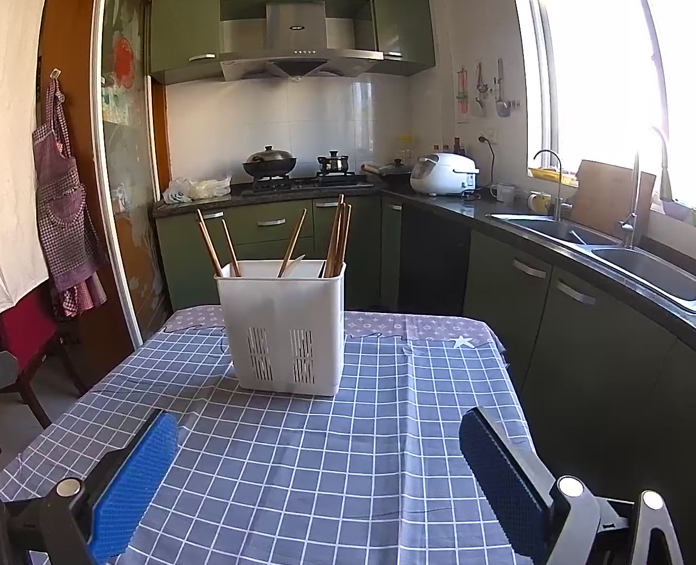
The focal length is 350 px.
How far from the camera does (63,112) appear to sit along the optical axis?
92.2 cm

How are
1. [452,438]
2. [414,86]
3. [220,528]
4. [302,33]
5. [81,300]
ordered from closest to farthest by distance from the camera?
1. [220,528]
2. [452,438]
3. [81,300]
4. [302,33]
5. [414,86]

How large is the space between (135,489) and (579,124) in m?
1.785

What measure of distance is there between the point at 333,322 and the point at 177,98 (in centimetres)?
228.4

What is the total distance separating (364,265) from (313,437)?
69.87 inches

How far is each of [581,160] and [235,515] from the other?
1615 millimetres

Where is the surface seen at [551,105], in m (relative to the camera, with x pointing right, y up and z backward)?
(1.022, 0.899, -1.351)

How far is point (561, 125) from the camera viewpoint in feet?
4.357

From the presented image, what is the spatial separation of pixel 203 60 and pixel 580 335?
211.6 cm

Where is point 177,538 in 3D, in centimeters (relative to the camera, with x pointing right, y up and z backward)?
(-14.4, -21.9, -21.4)

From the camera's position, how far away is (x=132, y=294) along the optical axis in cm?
131.2

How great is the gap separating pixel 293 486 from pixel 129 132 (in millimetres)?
1753

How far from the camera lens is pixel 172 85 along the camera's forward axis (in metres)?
1.855

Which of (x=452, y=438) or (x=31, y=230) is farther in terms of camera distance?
(x=31, y=230)

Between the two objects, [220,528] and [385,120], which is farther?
[385,120]

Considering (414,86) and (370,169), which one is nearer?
(370,169)

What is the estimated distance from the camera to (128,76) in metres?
1.256

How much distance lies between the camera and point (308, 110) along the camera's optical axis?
2.170 m

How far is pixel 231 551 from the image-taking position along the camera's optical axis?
21.1 centimetres

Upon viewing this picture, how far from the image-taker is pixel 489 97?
1632mm

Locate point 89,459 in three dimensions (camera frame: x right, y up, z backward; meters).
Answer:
(-0.294, -0.197, -0.278)

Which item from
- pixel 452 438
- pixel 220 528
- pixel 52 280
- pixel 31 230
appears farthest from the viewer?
pixel 52 280

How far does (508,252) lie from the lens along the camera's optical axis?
96.9cm
